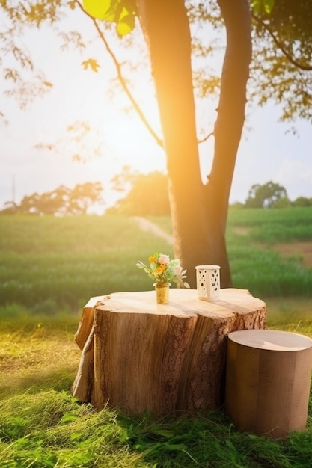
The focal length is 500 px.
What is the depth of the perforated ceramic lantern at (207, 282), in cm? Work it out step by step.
Endpoints: (208, 265), (208, 300)
Real span ≈ 22.0 cm
Span in the image = 300 - 265 = 35 px
Distance from the camera = focal length · real span / span in the image = 500 · 22.0 / 35 = 314.3 cm
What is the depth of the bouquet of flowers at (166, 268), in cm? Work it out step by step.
Endpoints: (138, 268), (185, 269)
Real span ≈ 28.4 cm
Span in the image = √((185 - 138)² + (269 - 268)²) = 47 px
Distance from the camera = focal length · real span / span in the image = 500 · 28.4 / 47 = 302.1 cm
